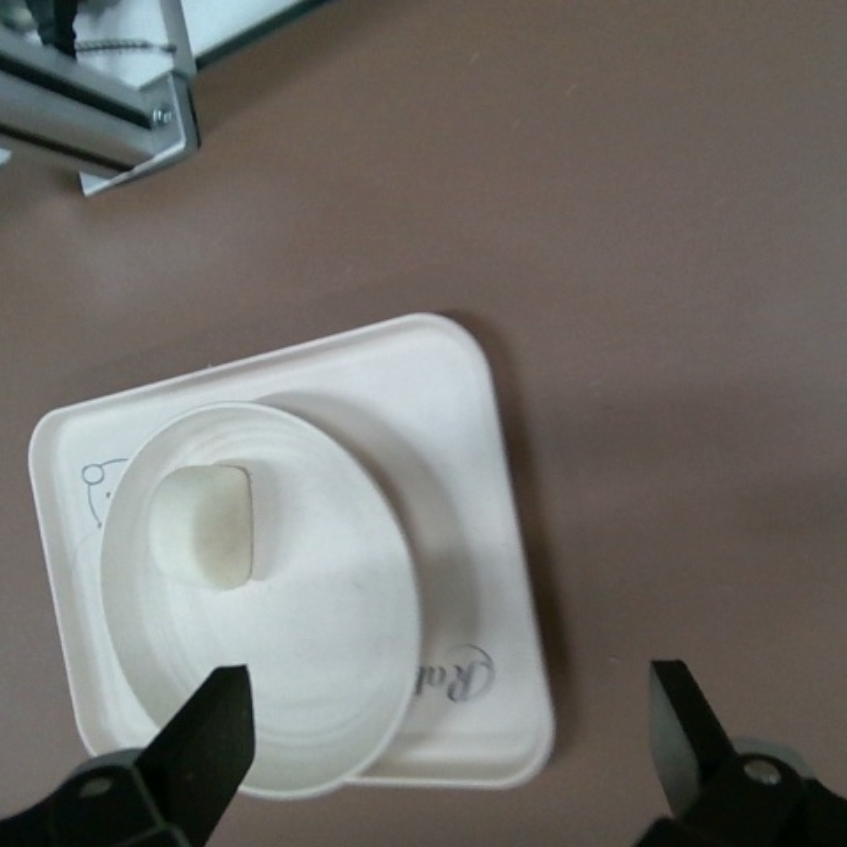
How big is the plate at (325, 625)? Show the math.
Physical size ≈ 19.3 cm
Opposite edges: (260, 404), (260, 794)
Size in the image = 794 - 404 = 390 px
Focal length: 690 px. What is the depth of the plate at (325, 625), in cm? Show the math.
Depth = focal length * physical size / size in the image = 690 * 19.3 / 390 = 34.1 cm
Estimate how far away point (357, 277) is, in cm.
32.5
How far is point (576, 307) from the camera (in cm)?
28.9
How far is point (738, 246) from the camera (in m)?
0.264
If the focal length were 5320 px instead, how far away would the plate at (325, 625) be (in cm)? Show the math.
Depth = focal length * physical size / size in the image = 5320 * 19.3 / 390 = 263.3 cm
